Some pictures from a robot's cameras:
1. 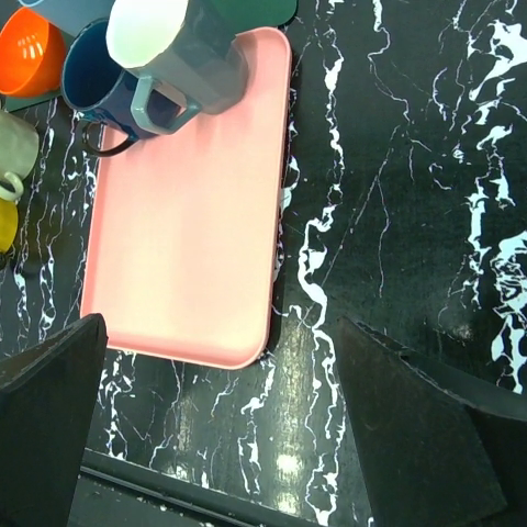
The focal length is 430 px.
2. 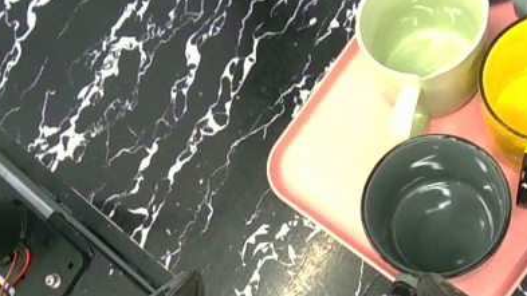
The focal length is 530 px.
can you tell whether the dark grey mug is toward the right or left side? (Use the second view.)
right
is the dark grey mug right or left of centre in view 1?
left
